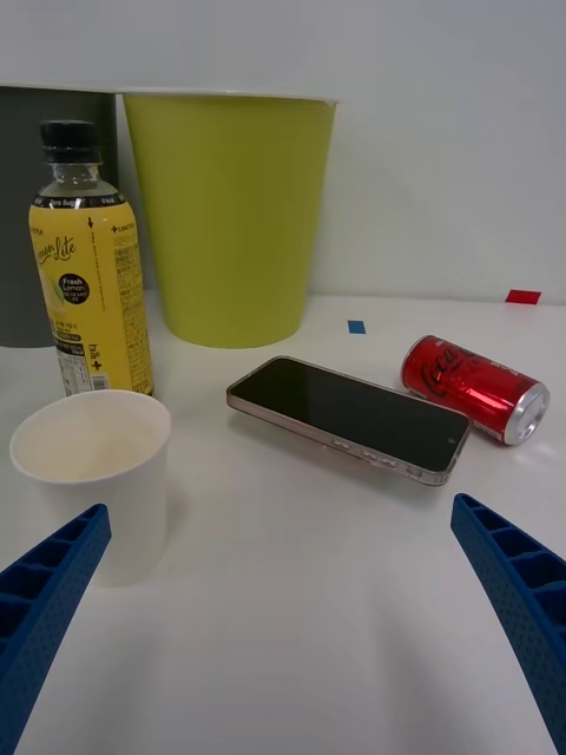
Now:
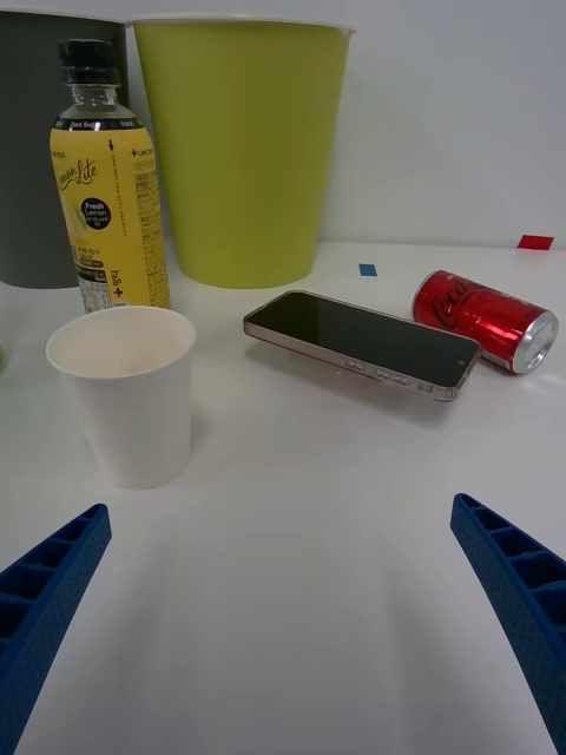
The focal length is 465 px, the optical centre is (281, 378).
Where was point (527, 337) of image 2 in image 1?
[519, 410]
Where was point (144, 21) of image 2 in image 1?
[133, 93]
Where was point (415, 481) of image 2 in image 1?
[405, 574]
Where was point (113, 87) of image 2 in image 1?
[95, 165]
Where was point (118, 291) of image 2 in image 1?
[96, 365]
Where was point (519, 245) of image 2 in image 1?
[507, 300]
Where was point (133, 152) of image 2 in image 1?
[114, 228]
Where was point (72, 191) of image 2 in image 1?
[50, 266]
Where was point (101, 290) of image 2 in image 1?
[79, 363]
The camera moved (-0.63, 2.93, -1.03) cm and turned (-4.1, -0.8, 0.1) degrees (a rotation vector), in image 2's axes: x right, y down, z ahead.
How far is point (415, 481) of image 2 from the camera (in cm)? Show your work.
In image 1: (405, 574)
Lens distortion: small
Without the rotation = (405, 574) rotated by (4.1, 0.8, -0.1) degrees = (409, 536)
Parallax in y = 536 - 481 = 55 px
Pixels from centre = 536 - 378 = 158 px
Depth = (focal length · move down - pixels from centre · move ahead) / parallax = (465 · 2.93 - 158 · (-1.03)) / 55 = (1362.45 - (-162.74)) / 55 = 1525.19 / 55 = 27.7 cm
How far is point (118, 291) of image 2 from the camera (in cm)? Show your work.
In image 1: (96, 365)
Lens distortion: small
Without the rotation = (96, 365) rotated by (4.1, 0.8, -0.1) degrees = (103, 332)
Parallax in y = 332 - 291 = 41 px
Pixels from centre = 332 - 378 = -46 px
Depth = (focal length · move down - pixels from centre · move ahead) / parallax = (465 · 2.93 - (-46) · (-1.03)) / 41 = (1362.45 - 47.38) / 41 = 1315.07 / 41 = 32.1 cm
